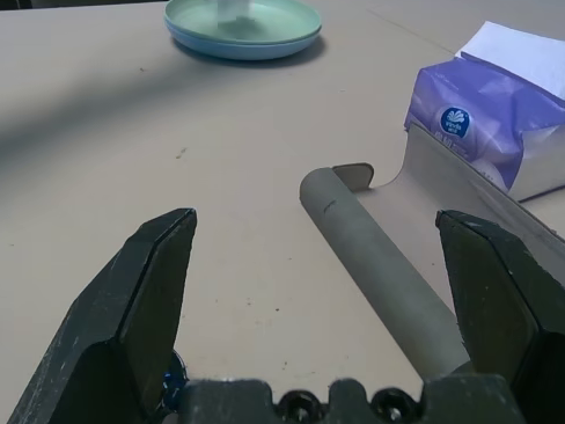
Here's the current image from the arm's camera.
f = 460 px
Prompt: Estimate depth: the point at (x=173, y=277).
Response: 10.6 centimeters

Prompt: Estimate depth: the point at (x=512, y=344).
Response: 8.6 centimeters

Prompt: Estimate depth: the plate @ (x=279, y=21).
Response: 57.9 centimeters

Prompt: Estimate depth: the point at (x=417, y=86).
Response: 37.7 centimeters

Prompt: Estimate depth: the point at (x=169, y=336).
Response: 10.4 centimeters

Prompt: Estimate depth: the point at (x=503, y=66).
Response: 35.5 centimeters

